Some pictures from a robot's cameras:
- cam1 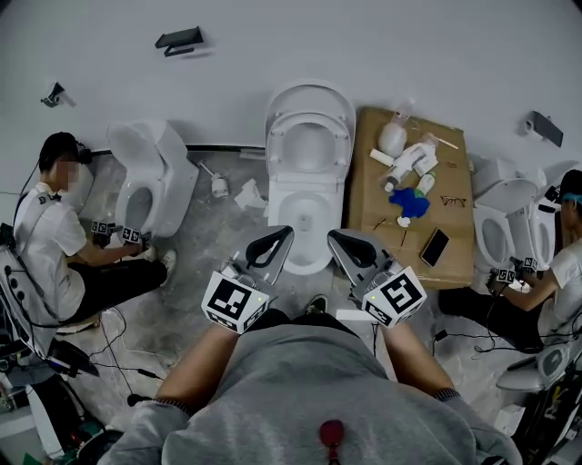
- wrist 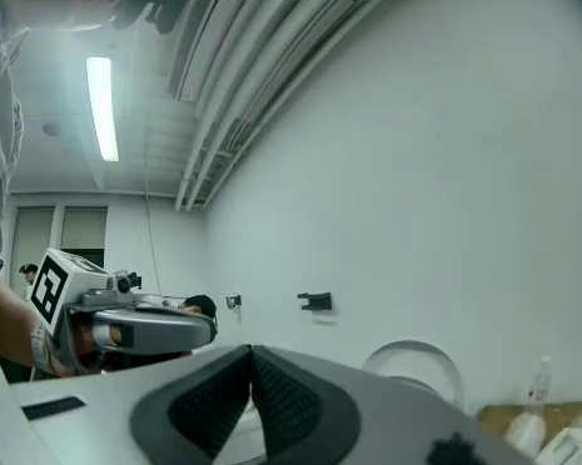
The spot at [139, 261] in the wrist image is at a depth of 2.055 metres.
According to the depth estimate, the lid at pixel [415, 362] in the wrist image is 0.442 metres from the camera.
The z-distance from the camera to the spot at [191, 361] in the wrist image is 0.072 metres.
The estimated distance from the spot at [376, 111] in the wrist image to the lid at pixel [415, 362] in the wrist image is 1.020 metres.
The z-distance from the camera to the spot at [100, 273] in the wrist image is 0.144 metres.
